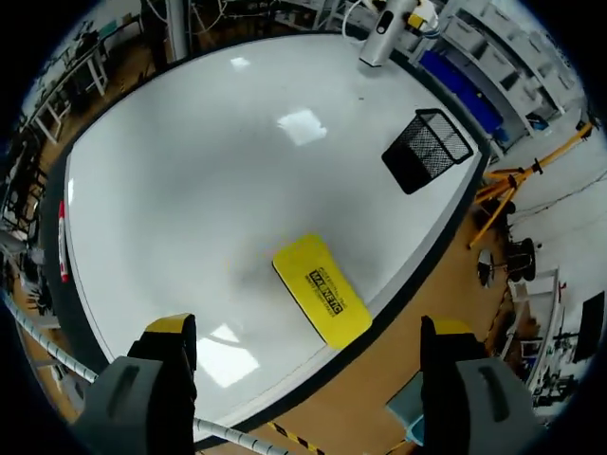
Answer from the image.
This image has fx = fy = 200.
Operator: What would you say the width of the yellow rectangular whiteboard eraser at (306, 267) is?
Robot: Approximately 2.0 inches.
Operator: how far away is the yellow rectangular whiteboard eraser at (306, 267) from the camera in this shot
Robot: Maybe 7.1 inches.
